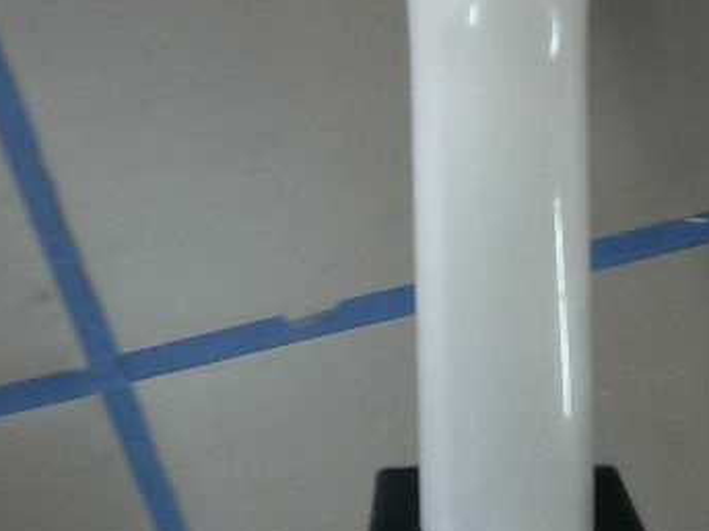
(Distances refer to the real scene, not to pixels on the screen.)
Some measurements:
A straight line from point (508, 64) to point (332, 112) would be 14 cm long.
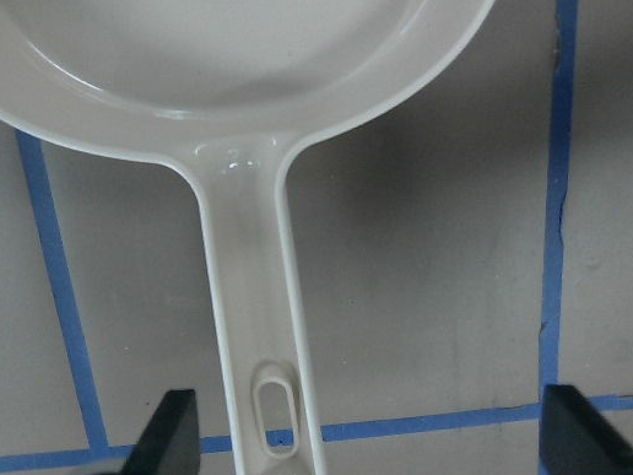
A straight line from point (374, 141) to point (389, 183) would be 2 cm long.
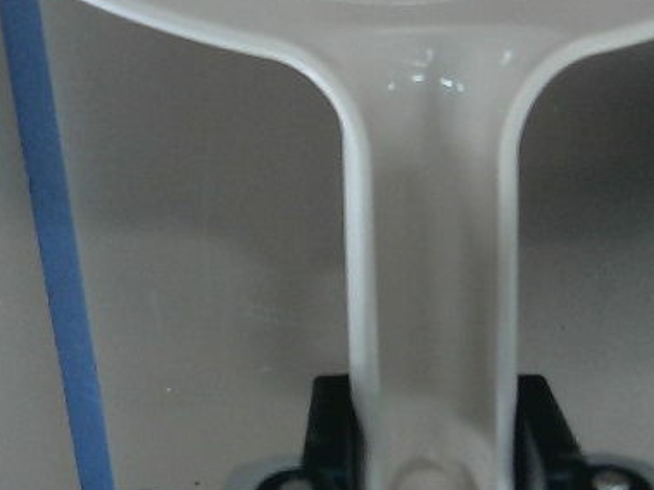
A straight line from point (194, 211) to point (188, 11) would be 8 cm long.
